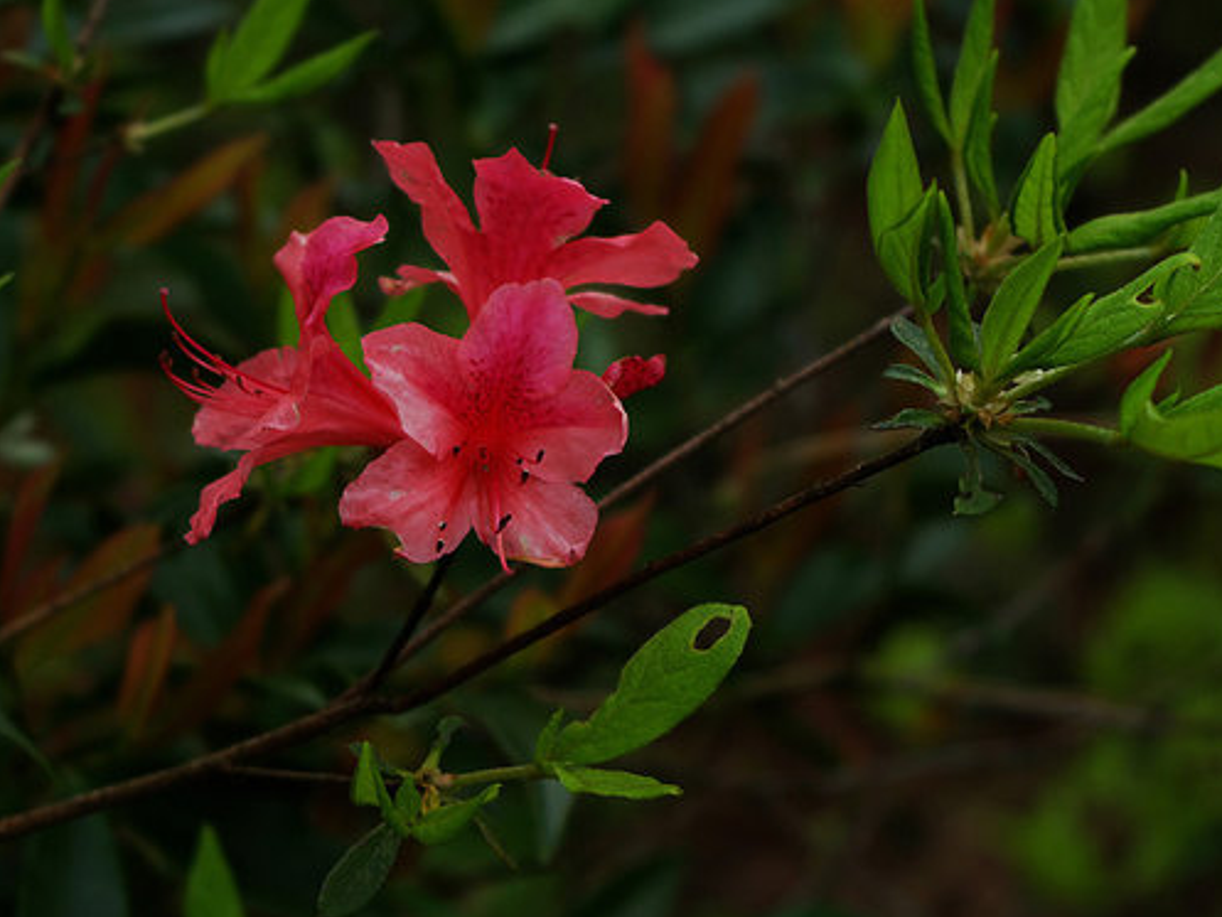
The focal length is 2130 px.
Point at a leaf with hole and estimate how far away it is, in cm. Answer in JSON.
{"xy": [652, 689], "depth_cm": 30.7}
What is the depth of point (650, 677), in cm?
30.7
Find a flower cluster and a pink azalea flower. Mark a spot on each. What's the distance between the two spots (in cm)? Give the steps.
Flower cluster: pixel (448, 389), depth ~ 31.1 cm
Pink azalea flower: pixel (288, 377), depth ~ 33.2 cm
Offset across the image ~ 2.9 cm
Depth offset = 33.2 - 31.1 = 2.1 cm
Distance = sqrt(offset across the image**2 + depth offset**2) = sqrt(2.9**2 + 2.1**2) = 3.6 cm
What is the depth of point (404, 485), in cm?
31.4
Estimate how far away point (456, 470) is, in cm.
31.7
